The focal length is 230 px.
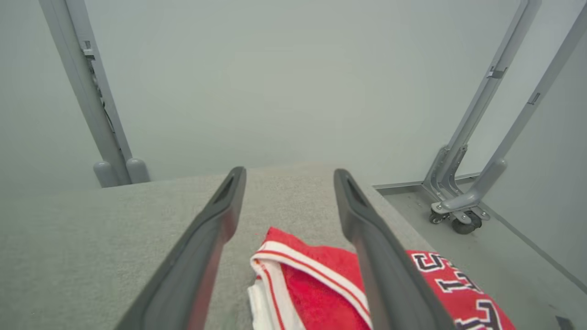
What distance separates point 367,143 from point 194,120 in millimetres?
501

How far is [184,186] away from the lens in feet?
1.068

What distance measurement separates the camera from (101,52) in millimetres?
412

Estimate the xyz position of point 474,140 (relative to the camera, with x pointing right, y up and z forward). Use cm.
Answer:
(66.0, 8.1, 79.9)

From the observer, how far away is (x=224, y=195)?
0.089 meters

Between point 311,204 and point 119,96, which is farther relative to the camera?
point 119,96

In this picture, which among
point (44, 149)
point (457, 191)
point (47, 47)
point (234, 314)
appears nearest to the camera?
point (234, 314)

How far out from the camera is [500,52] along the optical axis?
641 millimetres

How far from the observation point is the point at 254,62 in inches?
19.60

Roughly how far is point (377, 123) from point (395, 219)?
16.86 inches

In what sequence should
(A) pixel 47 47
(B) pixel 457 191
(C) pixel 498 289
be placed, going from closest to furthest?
(A) pixel 47 47 < (C) pixel 498 289 < (B) pixel 457 191

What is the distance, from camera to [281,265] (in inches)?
7.65

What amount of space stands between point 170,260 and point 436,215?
902 mm

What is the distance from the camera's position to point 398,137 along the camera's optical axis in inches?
28.51

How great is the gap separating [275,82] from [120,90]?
12.94 inches

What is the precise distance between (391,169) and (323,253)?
66.5cm

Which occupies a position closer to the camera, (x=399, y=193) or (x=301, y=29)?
(x=301, y=29)

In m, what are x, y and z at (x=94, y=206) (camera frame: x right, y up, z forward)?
(-0.253, -0.056, 0.277)

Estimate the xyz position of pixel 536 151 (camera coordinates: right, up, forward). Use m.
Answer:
(0.703, 0.031, 0.614)

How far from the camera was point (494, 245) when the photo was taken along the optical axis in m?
0.715

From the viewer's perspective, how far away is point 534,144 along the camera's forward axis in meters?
0.625

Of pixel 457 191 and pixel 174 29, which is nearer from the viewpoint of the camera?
pixel 174 29

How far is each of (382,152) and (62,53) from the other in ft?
2.693
